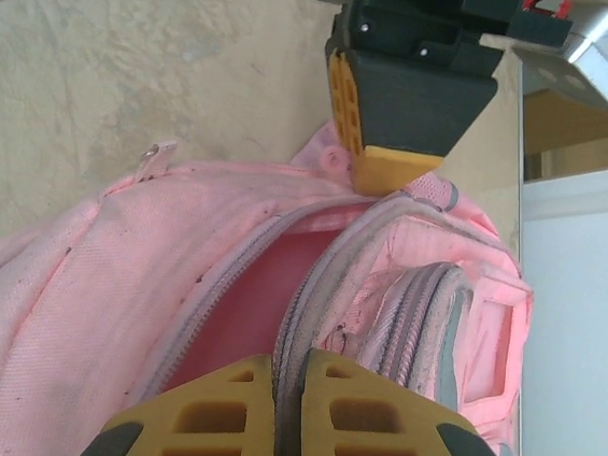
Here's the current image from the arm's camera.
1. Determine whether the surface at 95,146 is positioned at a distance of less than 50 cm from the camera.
yes
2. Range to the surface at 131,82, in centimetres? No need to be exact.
23 cm
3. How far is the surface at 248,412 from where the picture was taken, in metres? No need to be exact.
0.07 m
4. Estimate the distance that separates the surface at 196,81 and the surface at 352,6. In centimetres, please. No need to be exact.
15 cm
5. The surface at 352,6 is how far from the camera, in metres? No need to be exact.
0.15 m
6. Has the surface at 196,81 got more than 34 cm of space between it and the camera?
no
